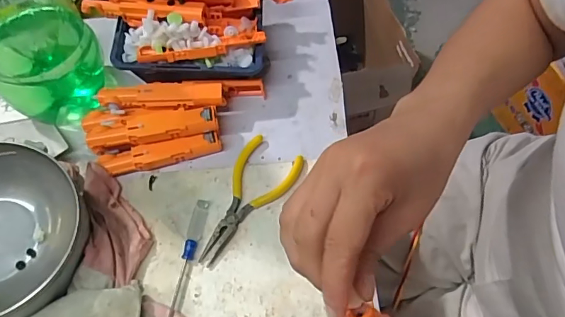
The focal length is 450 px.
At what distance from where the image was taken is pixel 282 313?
1.191 ft

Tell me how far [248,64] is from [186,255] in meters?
0.187

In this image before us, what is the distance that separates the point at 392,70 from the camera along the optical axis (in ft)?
2.969

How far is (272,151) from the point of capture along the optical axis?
43.1 centimetres

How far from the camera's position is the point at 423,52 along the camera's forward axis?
4.183 feet

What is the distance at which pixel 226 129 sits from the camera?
1.464ft

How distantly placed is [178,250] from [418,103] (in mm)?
238

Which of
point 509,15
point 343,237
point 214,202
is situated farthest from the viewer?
point 214,202

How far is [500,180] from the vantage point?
0.472 metres

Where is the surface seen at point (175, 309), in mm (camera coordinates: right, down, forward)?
(-89, 125, 371)

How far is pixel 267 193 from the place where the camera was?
1.341ft

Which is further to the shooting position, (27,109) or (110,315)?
(27,109)

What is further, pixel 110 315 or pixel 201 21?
pixel 201 21

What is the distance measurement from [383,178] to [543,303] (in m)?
0.235

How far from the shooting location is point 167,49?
415mm

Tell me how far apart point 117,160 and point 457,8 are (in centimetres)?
119.7

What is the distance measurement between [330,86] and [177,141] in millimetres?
165

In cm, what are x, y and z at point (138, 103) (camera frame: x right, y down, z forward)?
(-13.8, -5.2, 42.8)

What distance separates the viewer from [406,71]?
0.913 meters

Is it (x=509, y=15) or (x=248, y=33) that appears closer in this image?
(x=509, y=15)

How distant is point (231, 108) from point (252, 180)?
3.37 inches

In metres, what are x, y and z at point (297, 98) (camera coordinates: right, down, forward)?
(0.016, -0.062, 0.457)

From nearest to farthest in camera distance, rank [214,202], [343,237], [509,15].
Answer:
[343,237], [509,15], [214,202]
